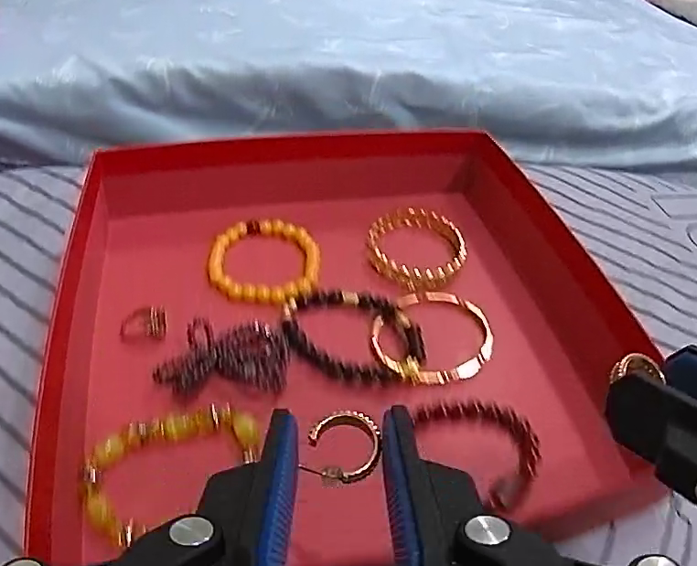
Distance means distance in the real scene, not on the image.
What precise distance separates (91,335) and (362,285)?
0.460 feet

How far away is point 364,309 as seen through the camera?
11.12 inches

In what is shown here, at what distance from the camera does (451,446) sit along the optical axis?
227mm

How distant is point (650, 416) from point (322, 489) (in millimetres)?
135

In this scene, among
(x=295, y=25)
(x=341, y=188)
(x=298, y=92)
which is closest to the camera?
(x=341, y=188)

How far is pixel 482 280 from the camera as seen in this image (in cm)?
30.7

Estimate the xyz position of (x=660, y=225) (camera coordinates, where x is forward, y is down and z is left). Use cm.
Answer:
(37.0, -4.2, -23.1)

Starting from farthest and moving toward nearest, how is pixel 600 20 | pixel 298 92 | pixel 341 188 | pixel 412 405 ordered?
pixel 600 20 → pixel 298 92 → pixel 341 188 → pixel 412 405

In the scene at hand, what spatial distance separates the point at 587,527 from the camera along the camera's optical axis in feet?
0.619

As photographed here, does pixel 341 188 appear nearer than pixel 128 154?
No

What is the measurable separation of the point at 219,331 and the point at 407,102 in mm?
277

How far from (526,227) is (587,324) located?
0.072 m

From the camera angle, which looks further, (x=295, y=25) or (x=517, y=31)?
(x=517, y=31)

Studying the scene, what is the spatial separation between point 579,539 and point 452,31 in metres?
0.503

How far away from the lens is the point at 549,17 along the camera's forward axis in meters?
0.646

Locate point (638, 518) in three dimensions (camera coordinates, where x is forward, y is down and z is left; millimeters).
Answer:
(202, 100, -124)

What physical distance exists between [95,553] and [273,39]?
0.431 metres

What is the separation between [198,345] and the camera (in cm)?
24.8

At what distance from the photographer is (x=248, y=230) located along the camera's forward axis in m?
0.316

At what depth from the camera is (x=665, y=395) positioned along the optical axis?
107mm

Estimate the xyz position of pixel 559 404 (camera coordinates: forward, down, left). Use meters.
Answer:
(0.246, 0.057, -0.099)

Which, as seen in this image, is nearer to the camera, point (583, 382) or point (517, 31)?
point (583, 382)

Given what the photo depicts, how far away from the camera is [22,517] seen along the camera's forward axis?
182 millimetres
